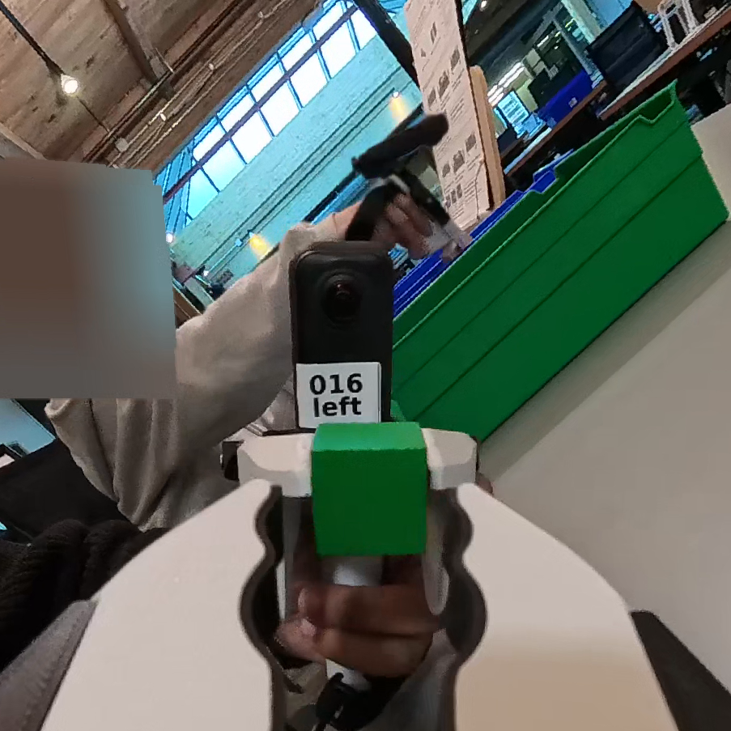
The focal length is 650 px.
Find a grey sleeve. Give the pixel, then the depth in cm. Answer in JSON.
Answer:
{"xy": [212, 388], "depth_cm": 81.9}

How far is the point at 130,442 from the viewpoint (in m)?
0.93

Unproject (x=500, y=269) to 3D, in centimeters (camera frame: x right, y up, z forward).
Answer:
(9.7, 5.8, 49.7)

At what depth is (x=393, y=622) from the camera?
0.758 ft

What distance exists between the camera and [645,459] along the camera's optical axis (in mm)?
312

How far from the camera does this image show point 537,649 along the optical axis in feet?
0.26

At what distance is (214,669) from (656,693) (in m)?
0.06

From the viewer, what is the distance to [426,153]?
1625mm

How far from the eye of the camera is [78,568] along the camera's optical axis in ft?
1.34

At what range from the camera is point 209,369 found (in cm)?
84.6

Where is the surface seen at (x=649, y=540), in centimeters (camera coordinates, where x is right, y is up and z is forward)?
(11.5, -7.3, 25.3)

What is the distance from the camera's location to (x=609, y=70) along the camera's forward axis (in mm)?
5577
